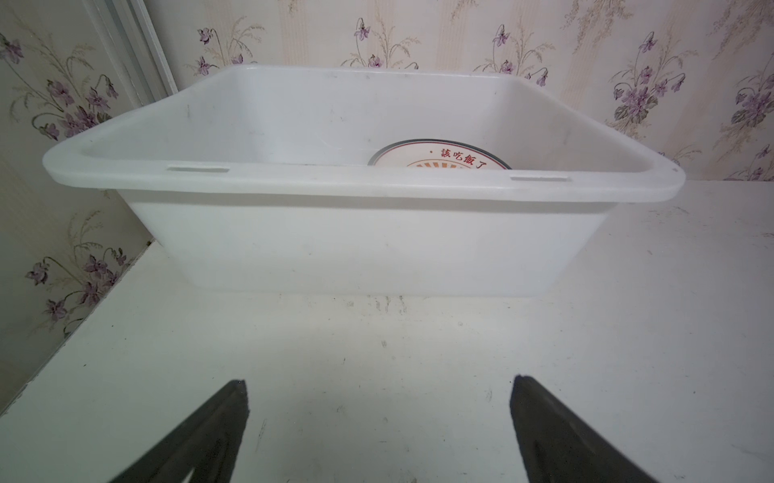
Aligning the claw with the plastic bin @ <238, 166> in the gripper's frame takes 8.4 centimeters left and 5.1 centimeters up.
